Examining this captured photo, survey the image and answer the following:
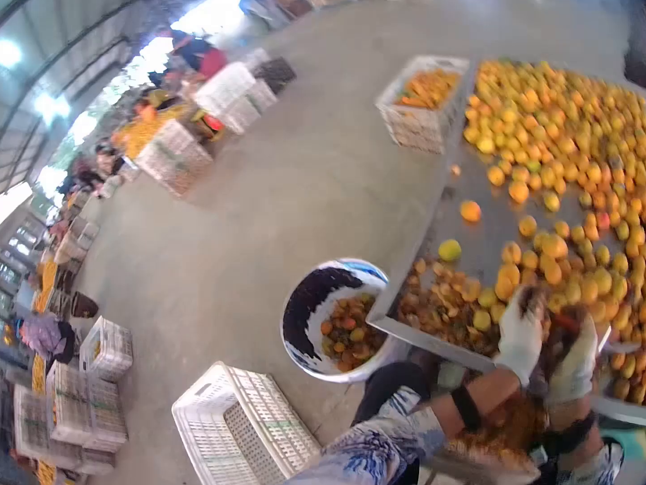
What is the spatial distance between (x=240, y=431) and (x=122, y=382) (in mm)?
1168

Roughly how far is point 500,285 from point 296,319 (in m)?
0.544

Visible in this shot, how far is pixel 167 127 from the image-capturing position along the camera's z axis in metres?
2.001

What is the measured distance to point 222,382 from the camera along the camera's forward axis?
901mm

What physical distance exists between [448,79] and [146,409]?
2.618 meters

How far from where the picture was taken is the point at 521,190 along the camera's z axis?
0.500 meters

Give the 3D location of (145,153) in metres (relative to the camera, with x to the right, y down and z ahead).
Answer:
(-1.677, -0.836, 2.113)

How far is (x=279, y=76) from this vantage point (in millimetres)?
2386

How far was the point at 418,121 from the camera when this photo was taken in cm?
107.1

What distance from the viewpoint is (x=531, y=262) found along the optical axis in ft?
1.324

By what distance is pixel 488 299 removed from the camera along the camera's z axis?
0.432 meters

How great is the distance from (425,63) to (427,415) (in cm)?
167.5

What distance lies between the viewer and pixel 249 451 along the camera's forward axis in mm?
884

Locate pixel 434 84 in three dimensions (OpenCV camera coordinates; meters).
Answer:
(0.572, -0.777, 1.129)

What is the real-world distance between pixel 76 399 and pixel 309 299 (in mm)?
1912

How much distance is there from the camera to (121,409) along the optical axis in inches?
50.53

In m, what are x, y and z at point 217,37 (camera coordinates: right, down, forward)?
(-3.677, -7.339, 7.289)

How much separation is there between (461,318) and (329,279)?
423mm
